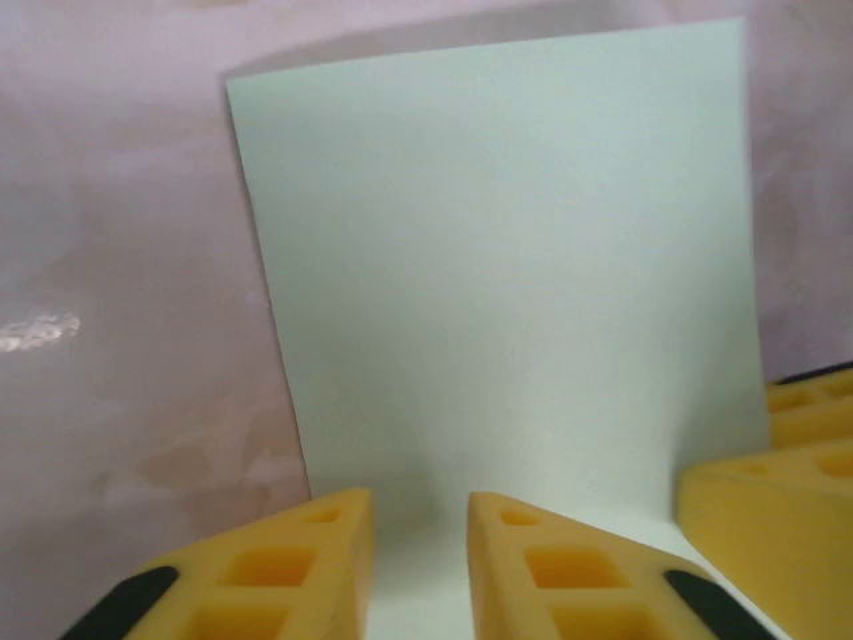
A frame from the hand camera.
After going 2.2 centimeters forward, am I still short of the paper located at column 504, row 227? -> yes
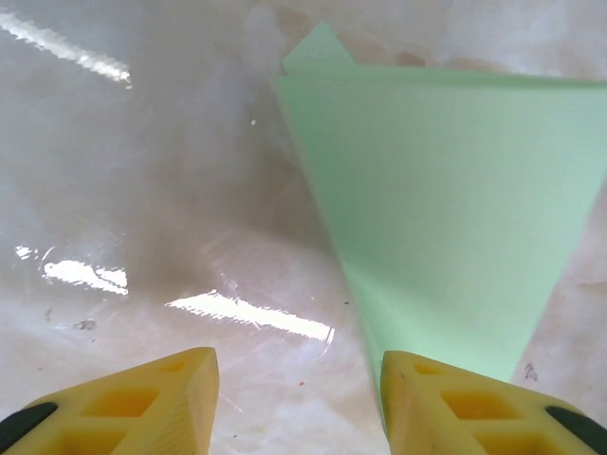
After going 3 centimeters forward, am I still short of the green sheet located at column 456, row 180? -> yes
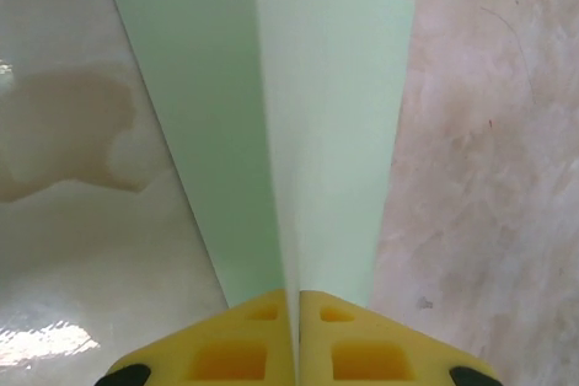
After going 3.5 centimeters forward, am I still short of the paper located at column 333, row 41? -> yes
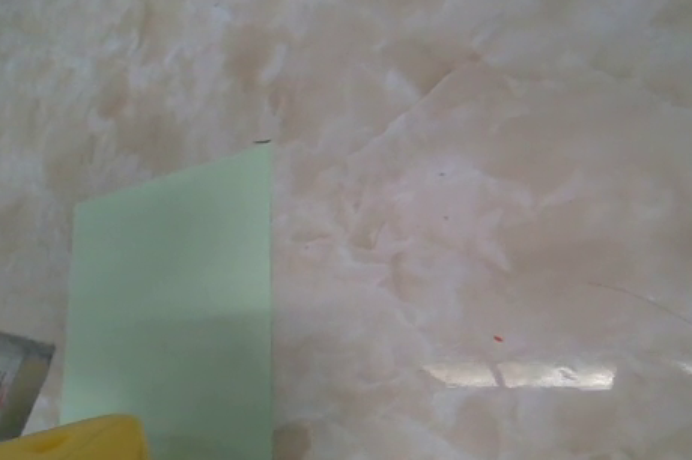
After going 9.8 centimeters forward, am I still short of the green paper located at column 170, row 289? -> yes
